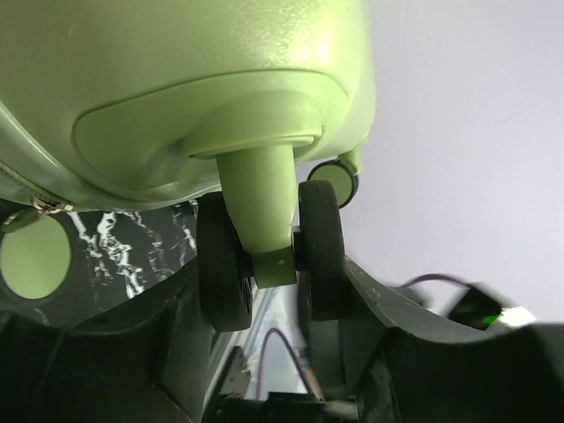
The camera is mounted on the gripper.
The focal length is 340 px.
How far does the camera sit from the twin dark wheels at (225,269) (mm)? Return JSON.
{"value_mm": 111}
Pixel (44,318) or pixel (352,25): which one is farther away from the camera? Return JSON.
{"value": "pixel (44,318)"}
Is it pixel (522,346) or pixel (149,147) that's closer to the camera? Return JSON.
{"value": "pixel (522,346)"}
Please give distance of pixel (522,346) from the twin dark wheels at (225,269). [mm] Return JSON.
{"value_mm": 89}
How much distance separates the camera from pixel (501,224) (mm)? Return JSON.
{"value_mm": 497}
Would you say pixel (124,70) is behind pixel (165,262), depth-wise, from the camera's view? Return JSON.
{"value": false}
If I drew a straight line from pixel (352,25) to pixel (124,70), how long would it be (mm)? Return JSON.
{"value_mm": 66}
